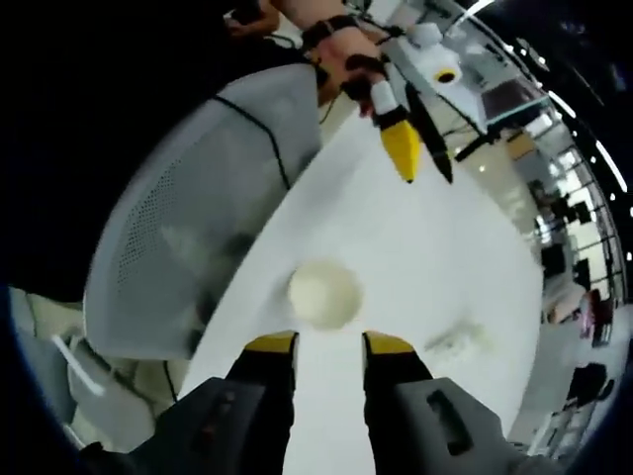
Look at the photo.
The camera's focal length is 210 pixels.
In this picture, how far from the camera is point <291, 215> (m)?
0.311
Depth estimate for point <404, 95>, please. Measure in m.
0.161
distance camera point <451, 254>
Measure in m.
0.405
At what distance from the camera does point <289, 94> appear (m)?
0.240
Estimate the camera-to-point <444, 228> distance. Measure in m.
0.419
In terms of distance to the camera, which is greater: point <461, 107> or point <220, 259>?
point <461, 107>
